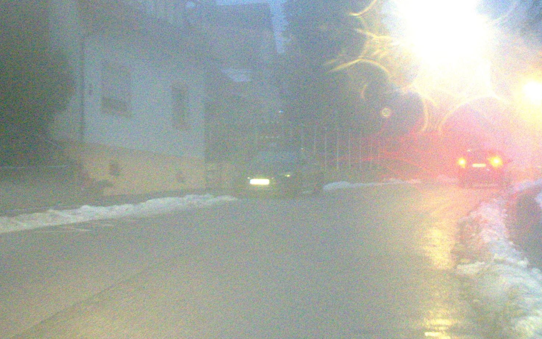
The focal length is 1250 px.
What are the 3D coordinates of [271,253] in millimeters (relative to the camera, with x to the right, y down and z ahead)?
(7, 1127, 16880)

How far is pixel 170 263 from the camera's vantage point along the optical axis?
15562 millimetres

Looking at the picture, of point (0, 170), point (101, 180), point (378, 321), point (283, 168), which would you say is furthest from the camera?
point (283, 168)

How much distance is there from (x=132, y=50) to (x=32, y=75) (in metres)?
8.57

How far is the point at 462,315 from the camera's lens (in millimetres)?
11177

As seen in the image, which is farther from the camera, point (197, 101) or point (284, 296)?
point (197, 101)

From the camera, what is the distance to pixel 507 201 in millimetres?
26686

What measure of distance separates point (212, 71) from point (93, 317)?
99.7 feet

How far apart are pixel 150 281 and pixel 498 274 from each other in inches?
148

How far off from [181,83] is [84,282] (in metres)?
24.7

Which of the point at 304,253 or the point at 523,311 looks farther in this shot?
the point at 304,253

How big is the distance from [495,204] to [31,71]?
32.6 feet

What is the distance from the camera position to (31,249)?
56.6ft

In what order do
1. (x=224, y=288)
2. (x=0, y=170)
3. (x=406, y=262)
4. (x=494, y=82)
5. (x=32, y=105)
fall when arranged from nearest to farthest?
(x=224, y=288) < (x=406, y=262) < (x=494, y=82) < (x=0, y=170) < (x=32, y=105)

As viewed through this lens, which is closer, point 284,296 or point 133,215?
point 284,296

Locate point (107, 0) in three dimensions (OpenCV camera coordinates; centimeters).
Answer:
(-420, -432, 3225)

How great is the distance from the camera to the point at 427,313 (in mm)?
11199

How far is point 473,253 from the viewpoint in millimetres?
16576

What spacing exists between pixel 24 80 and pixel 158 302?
15.1 metres

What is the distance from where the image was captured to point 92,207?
25.0m

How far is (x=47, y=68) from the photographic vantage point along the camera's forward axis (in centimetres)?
2641

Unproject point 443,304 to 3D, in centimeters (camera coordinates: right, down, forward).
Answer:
(161, 125, 1168)

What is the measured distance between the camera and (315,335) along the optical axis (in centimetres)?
997
